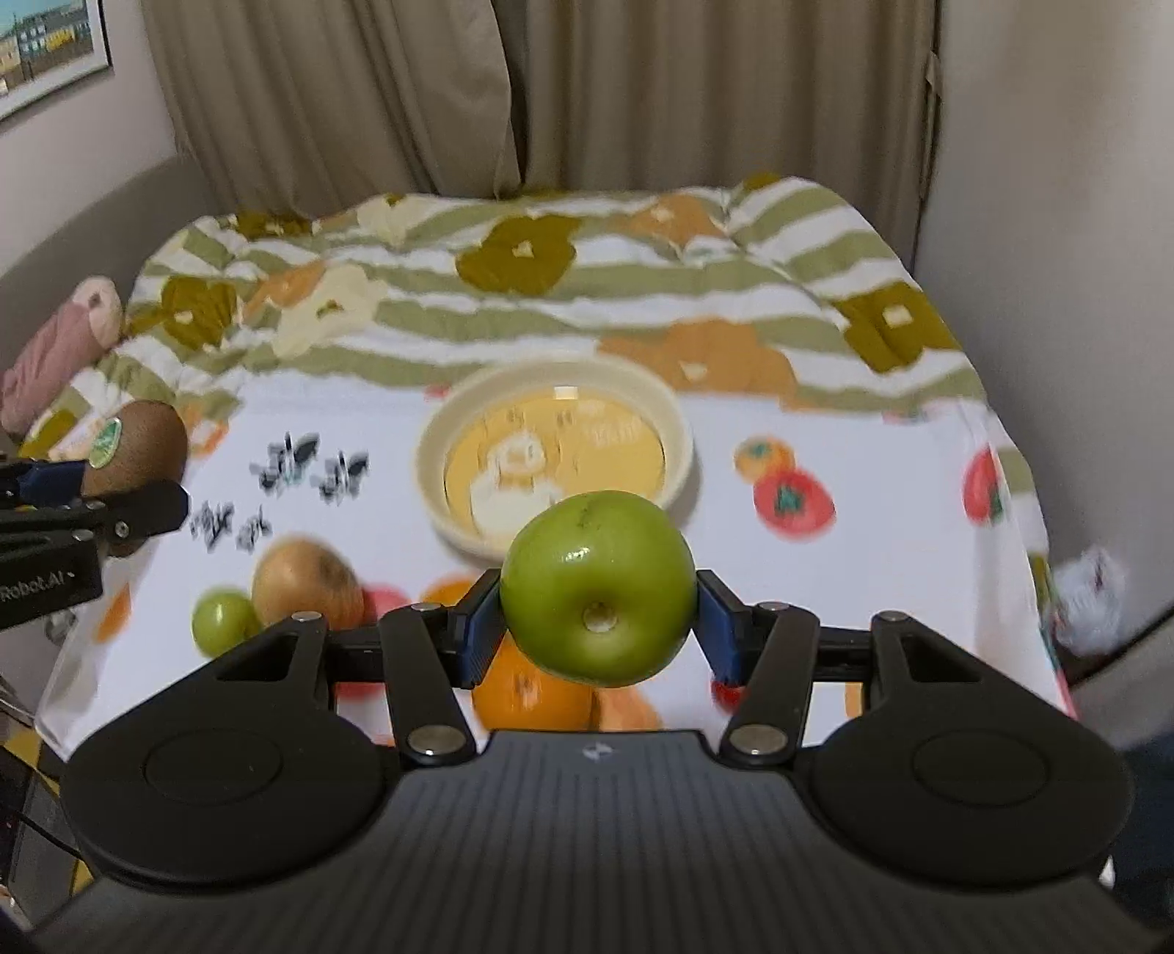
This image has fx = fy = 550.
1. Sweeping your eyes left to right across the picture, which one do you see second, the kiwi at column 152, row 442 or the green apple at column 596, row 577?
The green apple
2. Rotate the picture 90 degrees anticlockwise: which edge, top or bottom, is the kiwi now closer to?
Bottom
